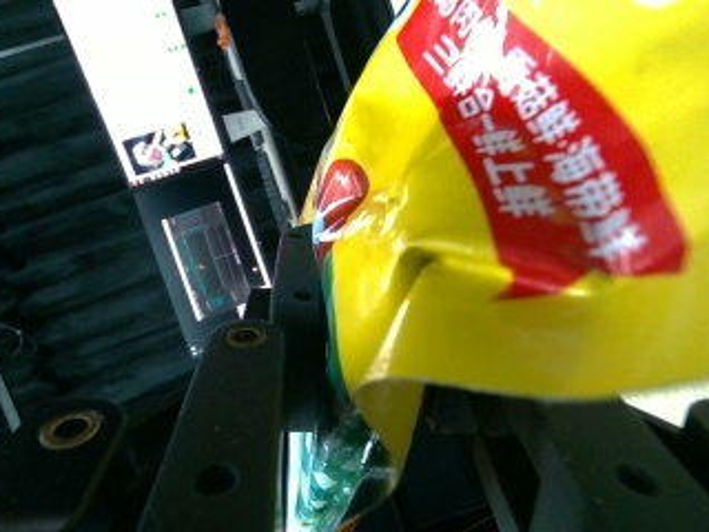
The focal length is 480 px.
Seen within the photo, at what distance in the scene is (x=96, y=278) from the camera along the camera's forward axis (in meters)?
2.083

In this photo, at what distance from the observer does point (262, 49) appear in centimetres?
104.8

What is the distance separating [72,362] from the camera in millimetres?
2119

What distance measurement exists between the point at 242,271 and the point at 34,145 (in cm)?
114.8

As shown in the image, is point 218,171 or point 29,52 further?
point 29,52

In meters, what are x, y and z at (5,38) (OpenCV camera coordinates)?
(-1.479, -0.964, 1.949)

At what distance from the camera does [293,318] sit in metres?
0.088

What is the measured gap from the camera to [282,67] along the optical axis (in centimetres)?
107.1

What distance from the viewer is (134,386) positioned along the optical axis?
2161 mm

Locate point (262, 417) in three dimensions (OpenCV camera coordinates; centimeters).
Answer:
(-1.2, 2.0, 6.1)

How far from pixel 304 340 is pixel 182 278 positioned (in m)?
1.761

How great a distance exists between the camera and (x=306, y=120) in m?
1.087

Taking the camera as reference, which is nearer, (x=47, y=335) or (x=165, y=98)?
(x=165, y=98)

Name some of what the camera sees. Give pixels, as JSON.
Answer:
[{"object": "creased bag", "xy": [546, 189]}]

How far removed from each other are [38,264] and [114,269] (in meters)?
0.334

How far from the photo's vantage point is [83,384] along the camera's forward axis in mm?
2137

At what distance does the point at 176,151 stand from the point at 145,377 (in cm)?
110.9

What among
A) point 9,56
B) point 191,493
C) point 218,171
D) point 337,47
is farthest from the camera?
point 9,56
